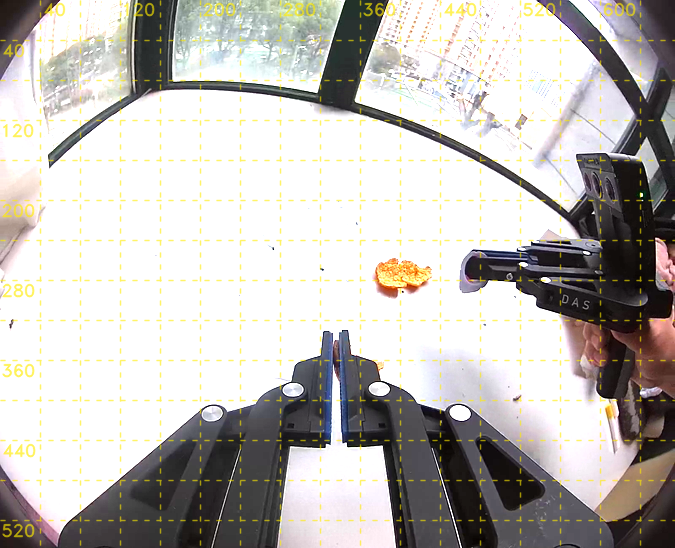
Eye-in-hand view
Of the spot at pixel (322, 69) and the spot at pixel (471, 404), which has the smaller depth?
the spot at pixel (471, 404)

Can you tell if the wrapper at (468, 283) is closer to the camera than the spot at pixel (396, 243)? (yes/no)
yes

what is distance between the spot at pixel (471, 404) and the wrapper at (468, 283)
0.111 m

